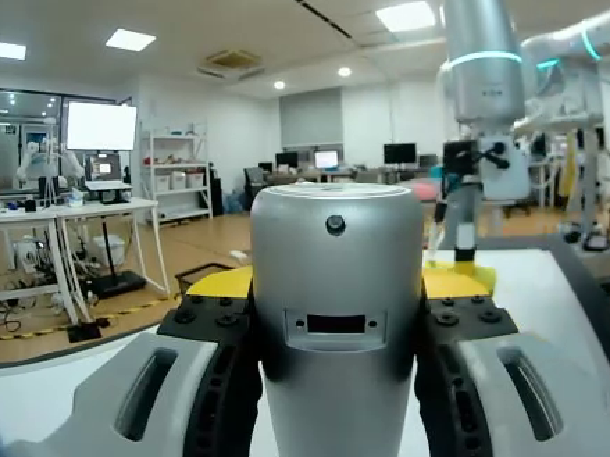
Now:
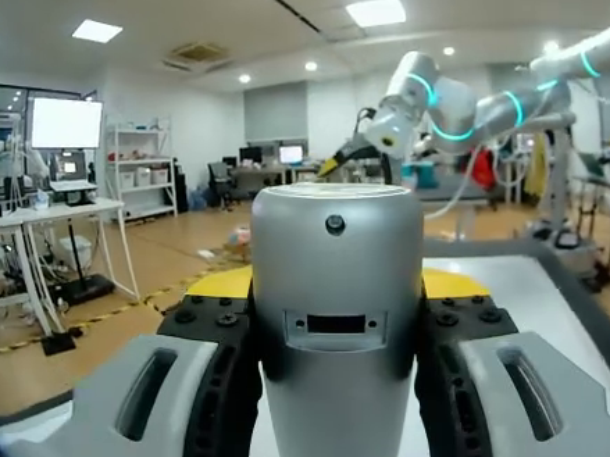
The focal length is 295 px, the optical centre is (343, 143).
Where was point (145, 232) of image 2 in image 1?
[179, 233]
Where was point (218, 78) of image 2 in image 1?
[253, 85]
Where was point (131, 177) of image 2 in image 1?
[166, 180]
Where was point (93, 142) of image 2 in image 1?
[128, 145]
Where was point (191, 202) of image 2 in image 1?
[226, 205]
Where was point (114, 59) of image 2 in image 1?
[148, 66]
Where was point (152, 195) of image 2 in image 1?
[187, 198]
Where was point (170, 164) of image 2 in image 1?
[205, 168]
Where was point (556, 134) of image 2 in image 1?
[585, 134]
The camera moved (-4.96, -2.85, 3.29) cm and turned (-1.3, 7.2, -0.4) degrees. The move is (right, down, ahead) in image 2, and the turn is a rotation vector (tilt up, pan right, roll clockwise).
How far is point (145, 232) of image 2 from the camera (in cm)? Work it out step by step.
Match in image 1: (179, 233)
Lens distortion: too large to triangulate
Estimated depth ≈ 317.0 cm
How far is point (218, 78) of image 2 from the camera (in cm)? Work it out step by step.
Match in image 1: (253, 85)
Lens distortion: too large to triangulate
Estimated depth ≈ 500.4 cm
